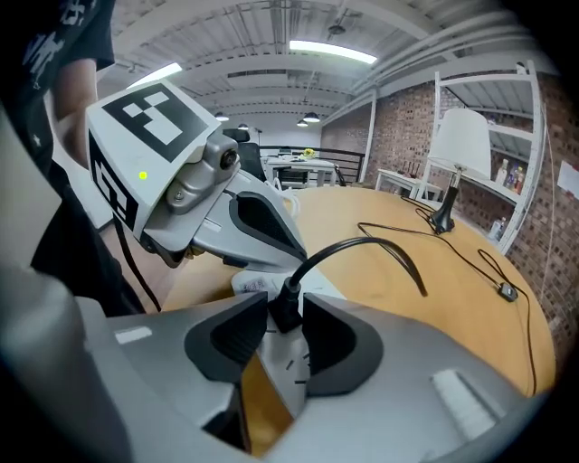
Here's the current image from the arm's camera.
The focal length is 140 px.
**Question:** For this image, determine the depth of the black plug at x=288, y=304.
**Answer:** About 7.6 centimeters from the camera.

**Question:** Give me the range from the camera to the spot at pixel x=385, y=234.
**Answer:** Estimated at 24.9 centimeters.

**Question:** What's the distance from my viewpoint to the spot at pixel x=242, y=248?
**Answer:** It's roughly 11.2 centimeters from the lens.

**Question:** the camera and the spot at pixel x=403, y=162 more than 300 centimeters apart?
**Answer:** No

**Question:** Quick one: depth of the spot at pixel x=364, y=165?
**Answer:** Looks like 273.3 centimeters.

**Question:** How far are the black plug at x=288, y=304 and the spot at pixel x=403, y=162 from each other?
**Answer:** About 271.6 centimeters.

